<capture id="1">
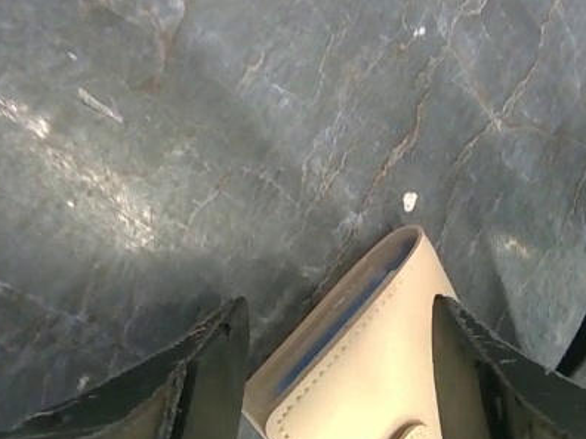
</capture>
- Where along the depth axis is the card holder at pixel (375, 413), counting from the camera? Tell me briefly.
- Depth: 6.6 inches.
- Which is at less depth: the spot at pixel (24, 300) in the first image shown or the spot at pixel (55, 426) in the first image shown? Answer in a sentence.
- The spot at pixel (55, 426) in the first image shown is closer.
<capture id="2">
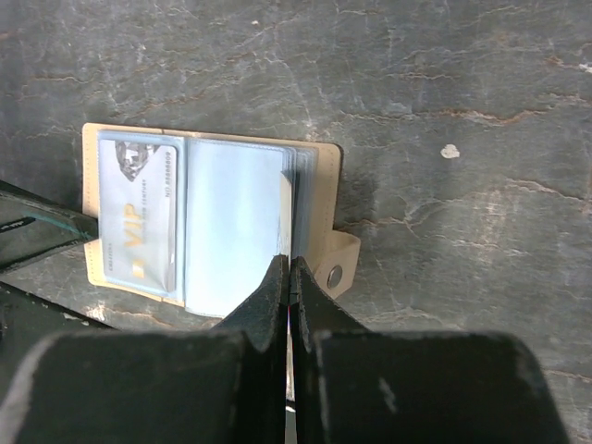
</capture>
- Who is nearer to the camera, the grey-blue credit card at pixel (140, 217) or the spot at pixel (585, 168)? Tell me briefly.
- The nearer one is the spot at pixel (585, 168).
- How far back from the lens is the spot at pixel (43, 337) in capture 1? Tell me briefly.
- Close to 5.0 inches.
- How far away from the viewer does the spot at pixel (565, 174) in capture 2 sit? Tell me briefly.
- About 5.7 inches from the camera.
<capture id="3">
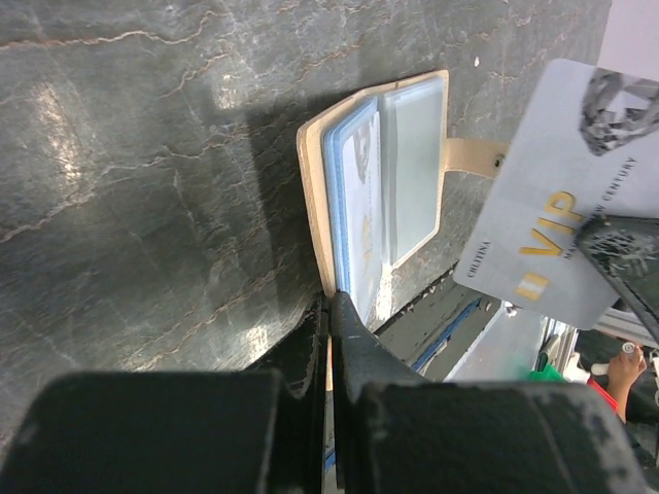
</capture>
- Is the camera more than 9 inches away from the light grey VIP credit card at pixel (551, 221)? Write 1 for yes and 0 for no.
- 0
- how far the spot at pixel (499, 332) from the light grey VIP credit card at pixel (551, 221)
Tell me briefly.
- Roughly 16.4 inches in a straight line.
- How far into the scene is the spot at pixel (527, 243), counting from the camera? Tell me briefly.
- Around 5.6 inches.
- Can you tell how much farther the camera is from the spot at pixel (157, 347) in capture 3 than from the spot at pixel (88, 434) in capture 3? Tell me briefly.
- My estimate is 4.0 inches.
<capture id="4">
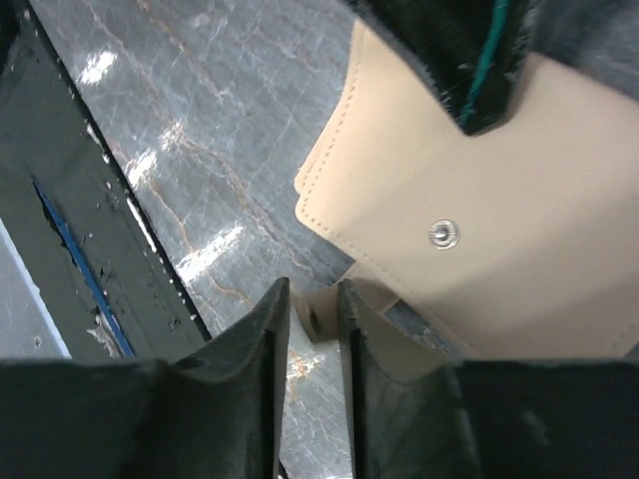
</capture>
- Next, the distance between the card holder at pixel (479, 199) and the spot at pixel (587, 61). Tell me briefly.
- Estimated: 1.9 inches.
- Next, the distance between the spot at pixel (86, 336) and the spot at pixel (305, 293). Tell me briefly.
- It comes to 6.3 inches.
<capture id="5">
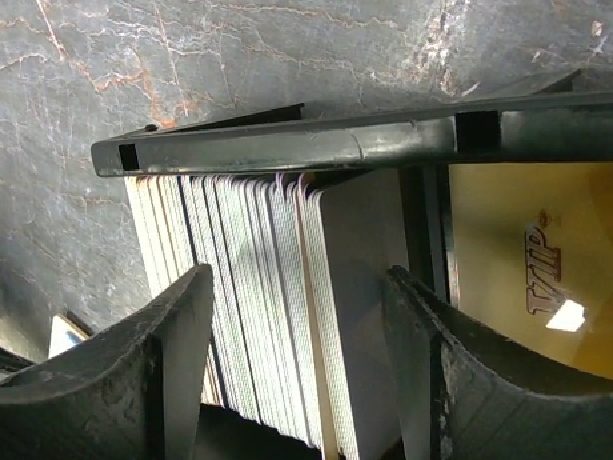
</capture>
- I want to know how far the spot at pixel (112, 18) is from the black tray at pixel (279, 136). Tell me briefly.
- Just about 6.7 inches.
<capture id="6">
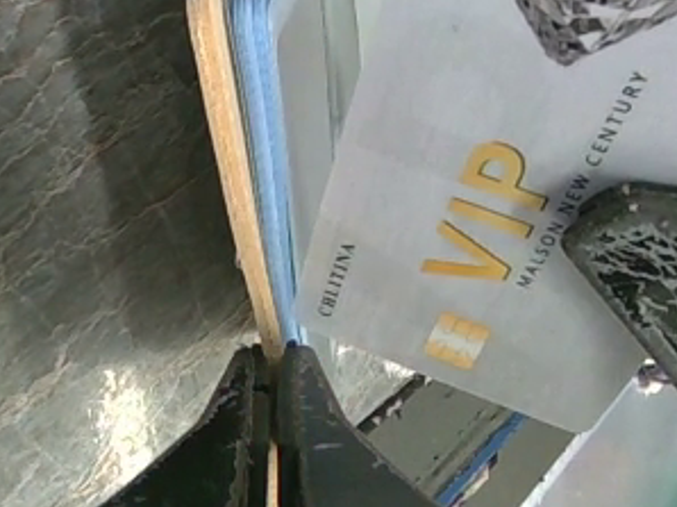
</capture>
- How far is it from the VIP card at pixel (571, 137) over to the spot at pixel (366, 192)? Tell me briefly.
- I'd say 1.2 inches.
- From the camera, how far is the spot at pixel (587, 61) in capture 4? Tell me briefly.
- Roughly 4.2 inches from the viewpoint.
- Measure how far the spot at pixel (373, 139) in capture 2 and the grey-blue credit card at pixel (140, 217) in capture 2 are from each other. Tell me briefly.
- Best guess: 5.4 inches.
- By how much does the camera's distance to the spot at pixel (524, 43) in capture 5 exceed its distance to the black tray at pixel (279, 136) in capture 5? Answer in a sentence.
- The spot at pixel (524, 43) in capture 5 is farther by 1.6 inches.
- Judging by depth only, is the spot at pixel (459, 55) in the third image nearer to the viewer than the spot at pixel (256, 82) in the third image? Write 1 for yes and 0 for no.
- 0
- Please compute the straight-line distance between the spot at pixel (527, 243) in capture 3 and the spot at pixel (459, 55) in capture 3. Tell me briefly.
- Somewhere around 6.1 inches.
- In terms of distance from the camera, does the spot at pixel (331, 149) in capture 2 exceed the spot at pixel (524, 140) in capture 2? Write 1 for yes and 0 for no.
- 1
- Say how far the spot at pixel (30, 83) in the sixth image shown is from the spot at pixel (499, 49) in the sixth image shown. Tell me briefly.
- Approximately 3.1 inches.
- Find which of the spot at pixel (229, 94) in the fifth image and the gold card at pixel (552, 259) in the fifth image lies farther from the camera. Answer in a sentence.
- The spot at pixel (229, 94) in the fifth image is deeper.
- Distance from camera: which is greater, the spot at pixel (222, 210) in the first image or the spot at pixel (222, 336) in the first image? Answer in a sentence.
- The farther one is the spot at pixel (222, 210) in the first image.
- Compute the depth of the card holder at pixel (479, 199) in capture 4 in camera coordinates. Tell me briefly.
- Around 4.5 inches.
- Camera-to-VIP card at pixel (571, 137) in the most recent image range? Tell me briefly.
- 4.7 inches or so.
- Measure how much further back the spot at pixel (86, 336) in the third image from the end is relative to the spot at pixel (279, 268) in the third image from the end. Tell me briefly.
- It's 2.8 inches farther away.
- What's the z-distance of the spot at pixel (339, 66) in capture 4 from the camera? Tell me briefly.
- I'd say 5.5 inches.
